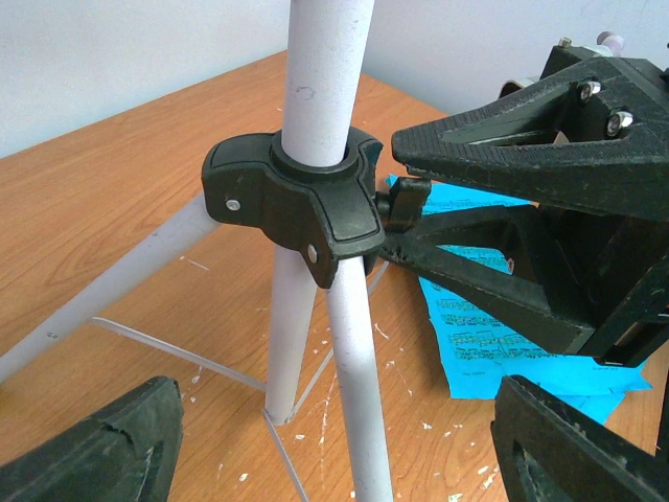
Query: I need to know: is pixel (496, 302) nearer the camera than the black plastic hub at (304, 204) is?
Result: nope
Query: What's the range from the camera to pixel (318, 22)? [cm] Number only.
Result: 8.7
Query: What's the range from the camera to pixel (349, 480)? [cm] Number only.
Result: 29.9
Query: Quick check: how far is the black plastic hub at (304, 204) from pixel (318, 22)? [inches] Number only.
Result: 1.7
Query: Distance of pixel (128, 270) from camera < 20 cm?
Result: yep
